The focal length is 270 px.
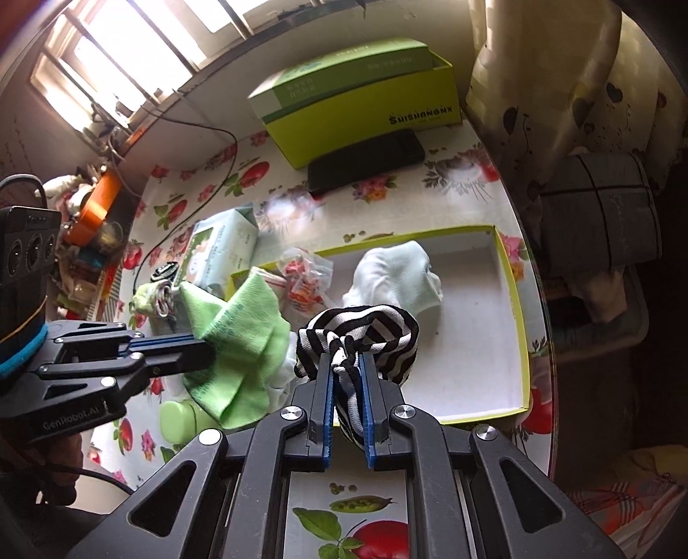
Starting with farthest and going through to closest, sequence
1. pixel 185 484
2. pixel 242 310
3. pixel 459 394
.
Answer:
pixel 459 394, pixel 242 310, pixel 185 484

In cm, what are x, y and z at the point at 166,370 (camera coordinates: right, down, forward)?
(-9.7, 4.3, 11.7)

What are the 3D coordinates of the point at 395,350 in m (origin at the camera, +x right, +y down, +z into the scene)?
(0.026, 0.029, 0.126)

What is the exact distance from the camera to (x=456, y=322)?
208 millimetres

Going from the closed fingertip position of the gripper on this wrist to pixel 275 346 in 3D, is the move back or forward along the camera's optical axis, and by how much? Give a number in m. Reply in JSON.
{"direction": "forward", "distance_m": 0.035}

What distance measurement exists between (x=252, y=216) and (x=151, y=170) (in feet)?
1.746

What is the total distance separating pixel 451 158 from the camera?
0.284 meters

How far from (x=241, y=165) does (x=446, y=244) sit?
45.4 cm

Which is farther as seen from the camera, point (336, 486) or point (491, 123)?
point (491, 123)

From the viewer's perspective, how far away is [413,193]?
0.283 m

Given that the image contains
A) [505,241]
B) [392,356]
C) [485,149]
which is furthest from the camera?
[485,149]

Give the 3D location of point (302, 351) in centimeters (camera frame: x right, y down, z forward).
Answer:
(-2.0, 2.9, 12.7)

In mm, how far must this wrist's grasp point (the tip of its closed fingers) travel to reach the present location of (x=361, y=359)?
19

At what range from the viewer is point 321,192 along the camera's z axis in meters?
0.337

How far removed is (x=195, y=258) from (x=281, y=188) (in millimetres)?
177

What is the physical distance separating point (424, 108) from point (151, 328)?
21.38 inches

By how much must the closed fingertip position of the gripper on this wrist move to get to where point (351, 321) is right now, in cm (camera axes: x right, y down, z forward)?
(0.3, -2.2, 0.2)

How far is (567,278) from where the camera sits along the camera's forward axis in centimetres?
39.1

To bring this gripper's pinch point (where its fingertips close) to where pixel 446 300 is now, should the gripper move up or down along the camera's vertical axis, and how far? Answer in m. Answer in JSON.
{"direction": "up", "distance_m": 0.029}

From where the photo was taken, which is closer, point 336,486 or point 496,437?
point 496,437

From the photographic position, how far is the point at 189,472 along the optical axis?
2.07 inches

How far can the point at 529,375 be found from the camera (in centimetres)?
14.2

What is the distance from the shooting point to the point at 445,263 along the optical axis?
23.3 cm

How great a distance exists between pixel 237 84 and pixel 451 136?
0.418 m

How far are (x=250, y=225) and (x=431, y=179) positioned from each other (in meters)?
0.237

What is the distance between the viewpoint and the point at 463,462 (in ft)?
0.203

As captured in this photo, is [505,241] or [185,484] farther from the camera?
[505,241]
